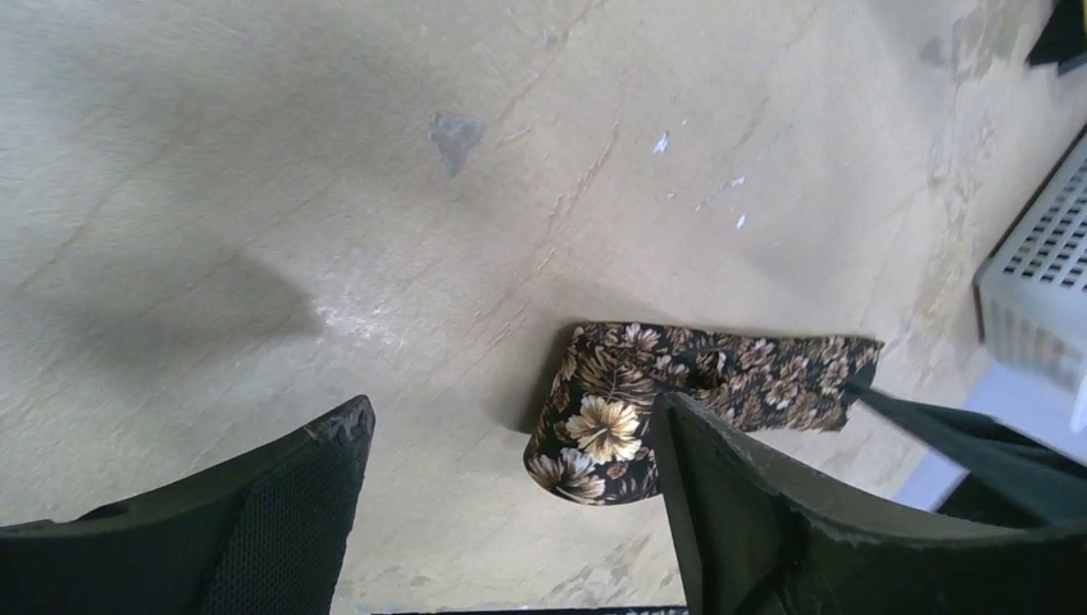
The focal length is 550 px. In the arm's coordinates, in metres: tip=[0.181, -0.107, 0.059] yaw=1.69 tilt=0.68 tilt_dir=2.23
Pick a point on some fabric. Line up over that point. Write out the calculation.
Fabric: pixel (768, 381)
Going straight down, the gripper lands at: (439, 325)
Gap right in the picture: about 0.194 m
Gap up in the picture: about -0.096 m
Picture right, in the arm's axes = (cos(yaw), sin(yaw)) = (cos(1.69), sin(1.69)) = (-0.119, 0.993)
Picture up, in the arm's axes = (-sin(yaw), cos(yaw)) = (-0.993, -0.119)
Move = gap right * picture right + gap up * picture up = 0.194 * (-0.119, 0.993) + (-0.096) * (-0.993, -0.119) = (0.072, 0.204) m
Target = tip + move = (0.181, -0.107) + (0.072, 0.204) = (0.253, 0.097) m
Distance to move = sqrt(0.072^2 + 0.204^2) = 0.216 m
Lined up already (within 0.02 m)? 0.216 >= 0.02, so no
